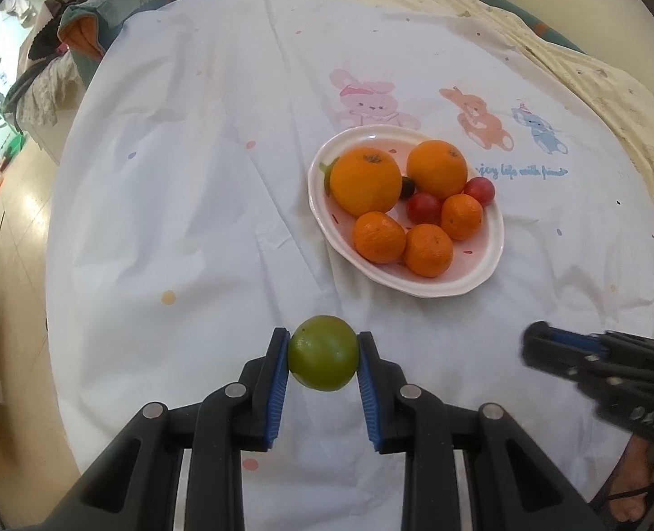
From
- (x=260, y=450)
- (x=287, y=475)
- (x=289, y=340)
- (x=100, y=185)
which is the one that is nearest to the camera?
(x=260, y=450)

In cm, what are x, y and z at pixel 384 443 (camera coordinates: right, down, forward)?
(1.6, 4.9, 6.4)

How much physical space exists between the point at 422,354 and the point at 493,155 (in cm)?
28.0

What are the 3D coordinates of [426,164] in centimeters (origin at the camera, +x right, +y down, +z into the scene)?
(9.4, -9.5, 23.8)

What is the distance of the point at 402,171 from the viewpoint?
27.7cm

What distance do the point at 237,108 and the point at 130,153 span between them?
131 millimetres

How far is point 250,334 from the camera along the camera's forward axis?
0.18 m

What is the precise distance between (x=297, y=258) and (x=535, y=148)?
416 mm

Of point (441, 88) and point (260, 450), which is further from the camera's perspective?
point (441, 88)

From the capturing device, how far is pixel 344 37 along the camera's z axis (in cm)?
37.6

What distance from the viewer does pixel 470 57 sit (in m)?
0.43

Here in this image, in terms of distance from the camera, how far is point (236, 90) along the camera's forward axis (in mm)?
284

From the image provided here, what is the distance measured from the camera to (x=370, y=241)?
0.666ft

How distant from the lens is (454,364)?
0.20 metres

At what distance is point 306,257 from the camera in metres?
0.21

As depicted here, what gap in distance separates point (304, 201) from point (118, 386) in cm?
21.2

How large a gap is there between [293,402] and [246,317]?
6.6 centimetres

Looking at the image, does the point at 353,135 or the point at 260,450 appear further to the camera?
the point at 353,135

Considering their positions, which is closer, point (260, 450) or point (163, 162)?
point (260, 450)

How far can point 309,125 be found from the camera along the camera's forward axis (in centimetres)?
27.7

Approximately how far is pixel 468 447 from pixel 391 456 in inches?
5.13

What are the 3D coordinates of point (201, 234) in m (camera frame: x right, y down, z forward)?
(-0.096, -0.024, 0.198)

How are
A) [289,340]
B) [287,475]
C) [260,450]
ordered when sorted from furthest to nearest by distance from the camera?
[287,475]
[289,340]
[260,450]
